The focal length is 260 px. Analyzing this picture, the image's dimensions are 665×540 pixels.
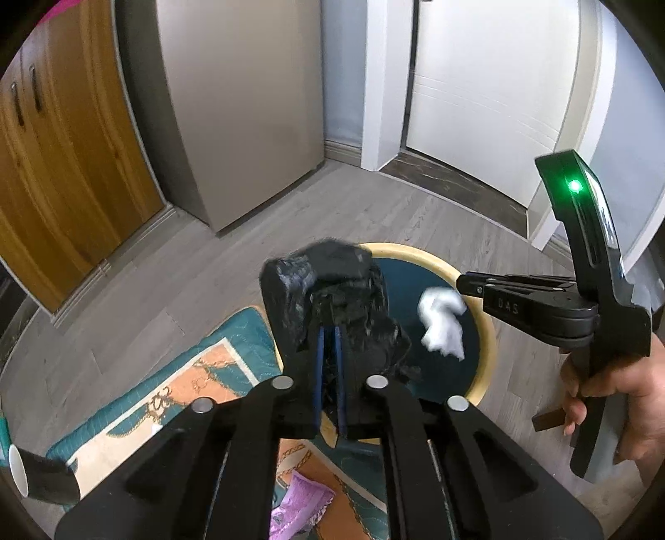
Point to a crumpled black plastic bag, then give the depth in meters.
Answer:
(328, 291), 0.164 meters

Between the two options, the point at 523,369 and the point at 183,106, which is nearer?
the point at 183,106

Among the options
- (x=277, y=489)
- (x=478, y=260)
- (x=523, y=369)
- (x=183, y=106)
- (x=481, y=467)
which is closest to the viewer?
(x=481, y=467)

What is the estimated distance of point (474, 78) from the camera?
2.306 feet

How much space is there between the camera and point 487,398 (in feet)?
1.42

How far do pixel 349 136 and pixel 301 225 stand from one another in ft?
1.56

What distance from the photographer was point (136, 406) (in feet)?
0.73

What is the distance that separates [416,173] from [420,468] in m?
1.13

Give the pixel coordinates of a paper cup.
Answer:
(38, 474)

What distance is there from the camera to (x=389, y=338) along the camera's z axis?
0.518 feet

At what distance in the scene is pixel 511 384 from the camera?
1.456ft

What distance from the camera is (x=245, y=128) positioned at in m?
0.61

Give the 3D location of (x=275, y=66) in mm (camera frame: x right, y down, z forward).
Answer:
(-158, -602, 554)

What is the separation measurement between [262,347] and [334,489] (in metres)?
0.18

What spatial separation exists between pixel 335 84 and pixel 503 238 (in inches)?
33.42

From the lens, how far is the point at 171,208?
775mm

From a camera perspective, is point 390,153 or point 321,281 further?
point 390,153

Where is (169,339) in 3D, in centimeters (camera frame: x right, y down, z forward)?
(-39.7, 16.8, 53.2)

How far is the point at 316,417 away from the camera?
0.07 meters

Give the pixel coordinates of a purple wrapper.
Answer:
[299,503]
